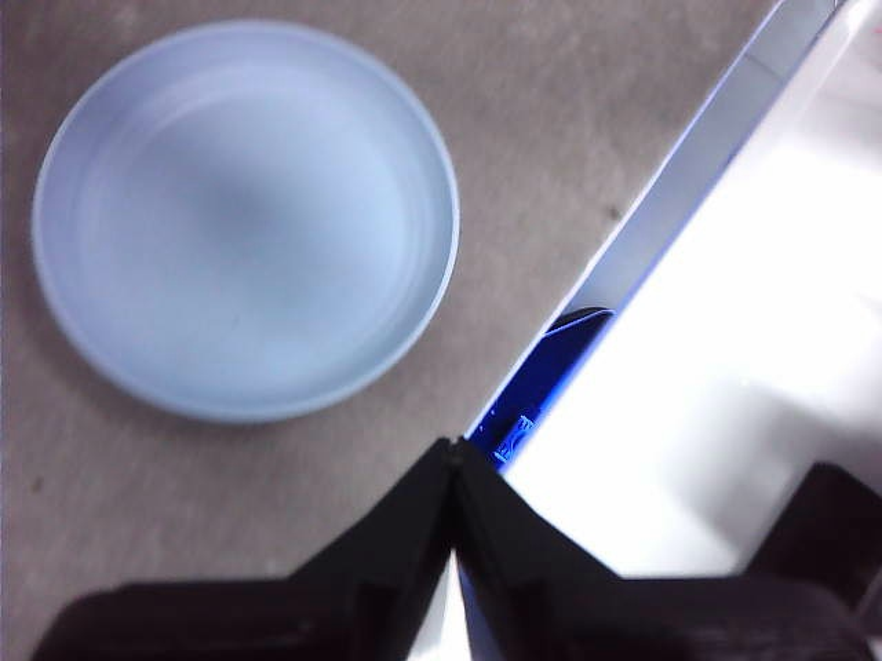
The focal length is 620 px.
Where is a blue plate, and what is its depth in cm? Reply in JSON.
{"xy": [245, 219], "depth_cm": 32.3}
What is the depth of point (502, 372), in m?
0.32
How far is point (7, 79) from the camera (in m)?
0.33
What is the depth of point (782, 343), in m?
0.33
